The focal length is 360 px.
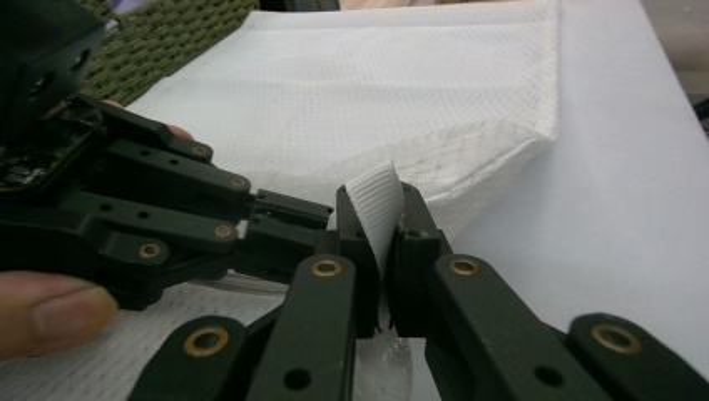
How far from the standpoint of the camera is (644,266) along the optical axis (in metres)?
0.157

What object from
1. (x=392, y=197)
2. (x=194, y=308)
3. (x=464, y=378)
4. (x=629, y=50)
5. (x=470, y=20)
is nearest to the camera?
(x=464, y=378)

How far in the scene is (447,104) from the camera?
0.271 m

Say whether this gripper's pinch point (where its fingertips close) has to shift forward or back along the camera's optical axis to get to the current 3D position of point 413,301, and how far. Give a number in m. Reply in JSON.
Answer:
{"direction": "back", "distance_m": 0.031}

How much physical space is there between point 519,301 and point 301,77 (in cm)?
32.6

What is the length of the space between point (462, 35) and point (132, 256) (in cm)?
34.8

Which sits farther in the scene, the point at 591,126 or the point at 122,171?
the point at 591,126

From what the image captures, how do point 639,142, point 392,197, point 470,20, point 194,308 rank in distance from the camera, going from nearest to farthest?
point 392,197 < point 194,308 < point 639,142 < point 470,20

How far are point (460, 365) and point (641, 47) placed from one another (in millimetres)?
340

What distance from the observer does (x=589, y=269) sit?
16.0 centimetres

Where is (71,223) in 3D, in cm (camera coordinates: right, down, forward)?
(-7.6, 0.6, 9.7)

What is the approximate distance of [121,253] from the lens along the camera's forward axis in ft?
0.333

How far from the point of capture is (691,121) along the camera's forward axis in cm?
21.8

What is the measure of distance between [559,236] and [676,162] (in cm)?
8.7

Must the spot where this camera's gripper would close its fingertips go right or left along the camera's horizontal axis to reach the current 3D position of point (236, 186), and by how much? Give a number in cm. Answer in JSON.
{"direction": "left", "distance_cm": 5.2}

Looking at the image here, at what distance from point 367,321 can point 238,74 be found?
36.0 cm

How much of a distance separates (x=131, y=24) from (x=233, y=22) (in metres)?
0.147

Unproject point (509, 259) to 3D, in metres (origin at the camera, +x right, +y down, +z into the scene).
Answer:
(0.074, 0.028, 0.172)

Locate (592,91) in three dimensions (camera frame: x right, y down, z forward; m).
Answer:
(0.169, -0.077, 0.256)

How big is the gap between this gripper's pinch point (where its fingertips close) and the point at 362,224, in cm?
2.8

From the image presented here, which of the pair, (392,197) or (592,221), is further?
(592,221)

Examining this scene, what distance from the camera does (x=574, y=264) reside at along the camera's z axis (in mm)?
164

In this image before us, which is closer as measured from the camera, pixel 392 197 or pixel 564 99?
pixel 392 197

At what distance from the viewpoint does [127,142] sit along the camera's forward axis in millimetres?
130

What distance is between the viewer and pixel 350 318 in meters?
0.059

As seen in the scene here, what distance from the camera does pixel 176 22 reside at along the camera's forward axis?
0.413 metres

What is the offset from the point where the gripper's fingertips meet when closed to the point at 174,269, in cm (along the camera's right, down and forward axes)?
(-6.5, 1.5, 0.1)
